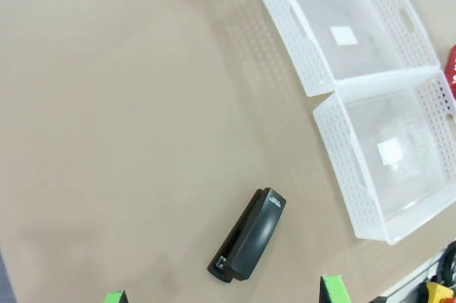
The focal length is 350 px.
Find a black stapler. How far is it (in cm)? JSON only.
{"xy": [234, 261], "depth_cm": 36.5}
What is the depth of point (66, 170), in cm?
38.3
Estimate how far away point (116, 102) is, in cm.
40.8
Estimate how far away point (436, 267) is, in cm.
66.8
